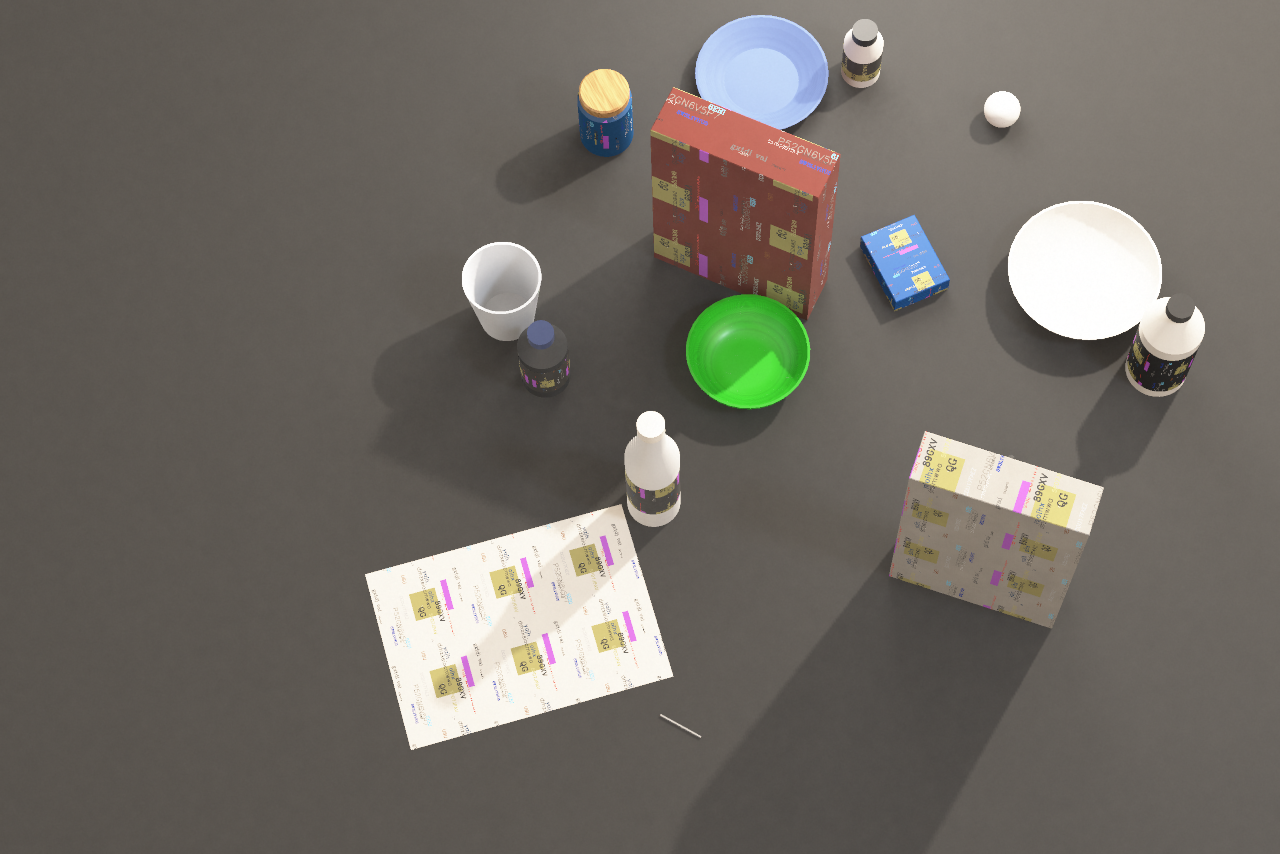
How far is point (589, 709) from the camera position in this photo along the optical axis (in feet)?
9.683

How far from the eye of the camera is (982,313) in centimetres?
312.1

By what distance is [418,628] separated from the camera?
9.809 feet

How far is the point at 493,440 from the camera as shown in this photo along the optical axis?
307.3 cm

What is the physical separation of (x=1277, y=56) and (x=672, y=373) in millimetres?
834

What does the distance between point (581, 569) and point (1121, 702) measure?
61.0 centimetres

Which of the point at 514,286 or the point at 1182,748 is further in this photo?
the point at 514,286

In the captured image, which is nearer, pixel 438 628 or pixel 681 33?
pixel 438 628

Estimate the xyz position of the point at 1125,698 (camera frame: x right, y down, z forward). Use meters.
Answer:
(0.529, 0.296, 2.945)

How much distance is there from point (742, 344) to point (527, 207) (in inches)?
12.15

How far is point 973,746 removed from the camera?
9.606ft

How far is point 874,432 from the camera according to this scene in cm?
306.8

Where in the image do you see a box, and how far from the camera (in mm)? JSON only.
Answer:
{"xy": [742, 202], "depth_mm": 2923}

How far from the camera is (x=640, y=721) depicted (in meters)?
2.945

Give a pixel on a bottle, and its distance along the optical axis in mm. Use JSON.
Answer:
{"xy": [544, 359], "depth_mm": 3008}

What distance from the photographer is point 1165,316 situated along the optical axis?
294.9cm

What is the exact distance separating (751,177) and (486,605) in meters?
0.562

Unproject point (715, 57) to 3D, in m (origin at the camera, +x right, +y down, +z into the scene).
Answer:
(0.090, -0.443, 3.240)
